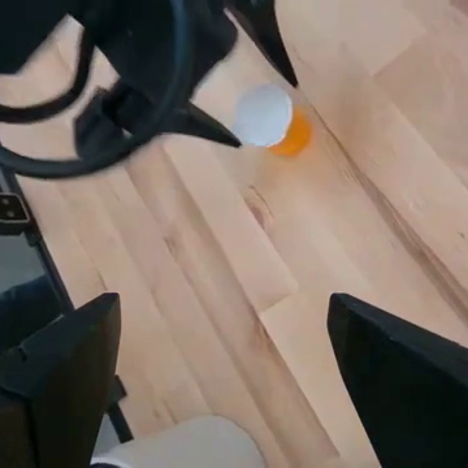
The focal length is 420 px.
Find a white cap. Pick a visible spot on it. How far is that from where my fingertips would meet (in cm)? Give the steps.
Where the fingertips would meet: at (230, 309), depth ≈ 10.9 cm
White cap: at (265, 104), depth ≈ 29.4 cm
Ahead = object depth - fingertip depth = 29.4 - 10.9 = 18.5 cm
Right of the fingertips ≈ 4.3 cm
Down from the fingertips ≈ -11.2 cm
Straight-line distance = sqrt(ahead^2 + right^2 + down^2) = sqrt(18.5^2 + 4.3^2 + (-11.2)^2) = 22.0 cm
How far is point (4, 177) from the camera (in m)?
0.553
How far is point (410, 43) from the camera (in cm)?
30.6
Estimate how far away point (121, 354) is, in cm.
44.4
